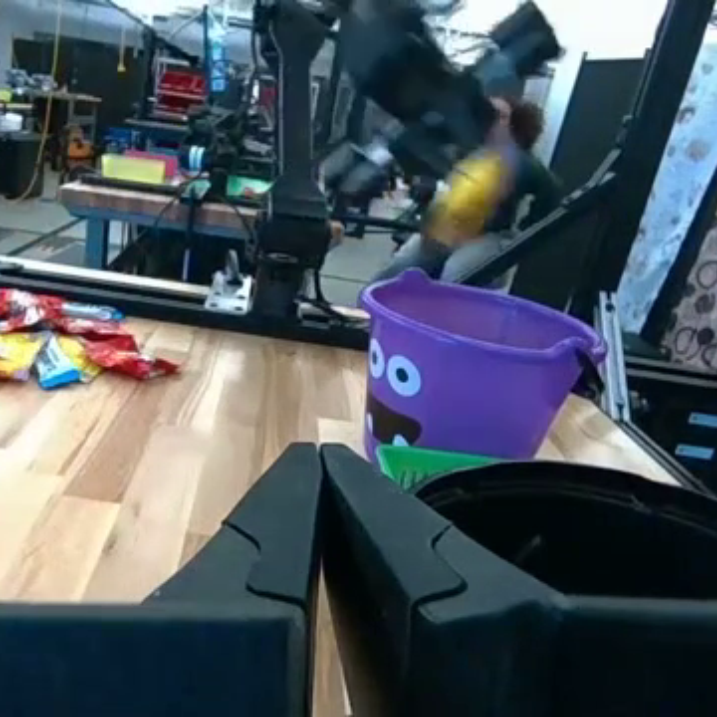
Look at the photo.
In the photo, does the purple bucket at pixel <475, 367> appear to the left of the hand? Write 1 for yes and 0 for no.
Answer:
0
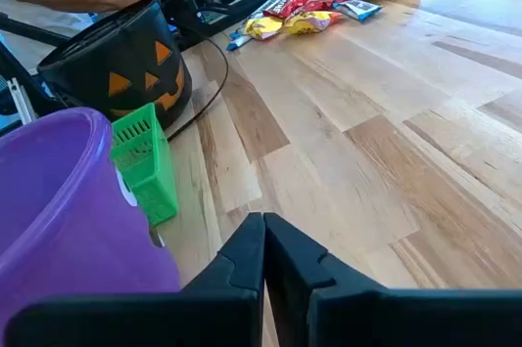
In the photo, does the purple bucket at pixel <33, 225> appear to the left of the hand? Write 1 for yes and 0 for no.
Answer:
1
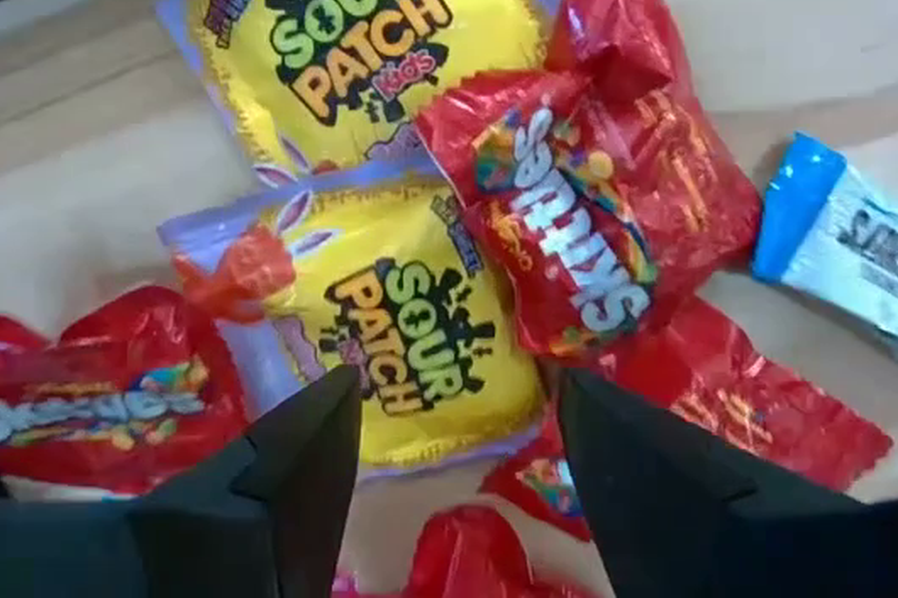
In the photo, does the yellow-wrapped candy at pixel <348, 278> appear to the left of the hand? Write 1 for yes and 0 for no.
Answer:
1
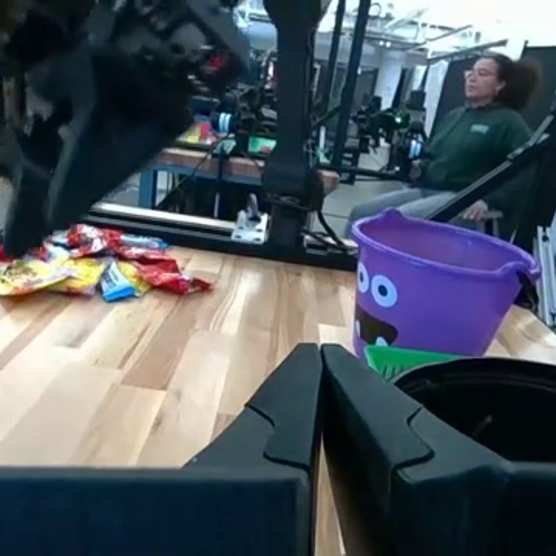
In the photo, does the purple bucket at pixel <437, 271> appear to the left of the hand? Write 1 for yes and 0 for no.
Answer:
0
